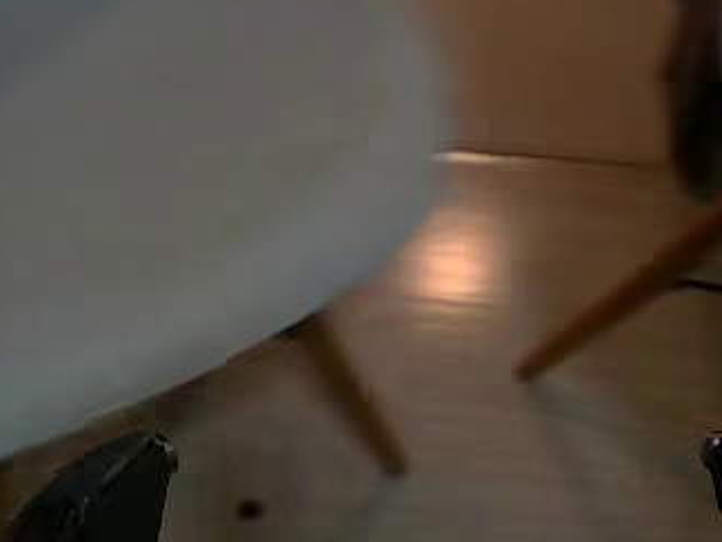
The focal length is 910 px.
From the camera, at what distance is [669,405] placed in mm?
842

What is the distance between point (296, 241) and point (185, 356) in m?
0.073

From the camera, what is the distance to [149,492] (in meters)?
0.103

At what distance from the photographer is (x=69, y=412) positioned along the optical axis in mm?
386

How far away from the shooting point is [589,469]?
0.811 meters

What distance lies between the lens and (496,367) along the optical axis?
0.873 m

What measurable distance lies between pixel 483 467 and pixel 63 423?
50.5 centimetres

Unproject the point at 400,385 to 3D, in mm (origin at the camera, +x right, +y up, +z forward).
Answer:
(38, -111, 865)

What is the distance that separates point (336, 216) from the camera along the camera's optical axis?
1.401 ft

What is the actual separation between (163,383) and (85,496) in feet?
1.052

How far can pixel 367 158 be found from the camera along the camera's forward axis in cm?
44.4

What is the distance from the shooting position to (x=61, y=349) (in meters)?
0.391

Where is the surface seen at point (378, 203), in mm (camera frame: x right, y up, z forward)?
(8, 31, 432)

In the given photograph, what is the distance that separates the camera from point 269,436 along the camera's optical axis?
83.8 cm

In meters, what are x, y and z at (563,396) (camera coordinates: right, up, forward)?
(0.192, -0.120, 0.851)
